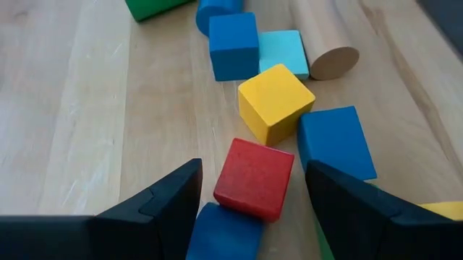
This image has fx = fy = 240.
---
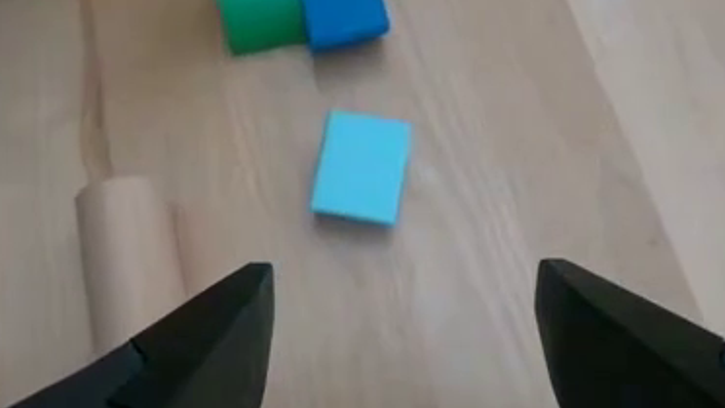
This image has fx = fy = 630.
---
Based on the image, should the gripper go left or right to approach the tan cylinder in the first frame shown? Right
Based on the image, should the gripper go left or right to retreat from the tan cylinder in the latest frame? Right
